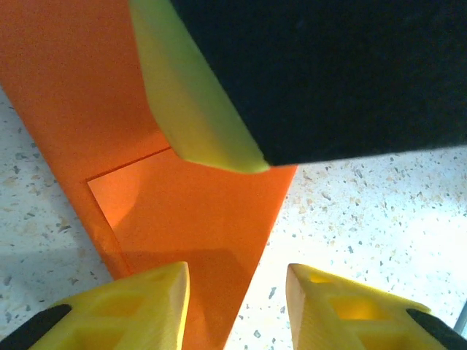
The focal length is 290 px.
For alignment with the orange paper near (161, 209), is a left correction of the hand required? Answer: Yes.
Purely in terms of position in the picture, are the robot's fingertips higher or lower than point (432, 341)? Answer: Higher.
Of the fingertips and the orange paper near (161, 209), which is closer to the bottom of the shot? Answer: The fingertips.
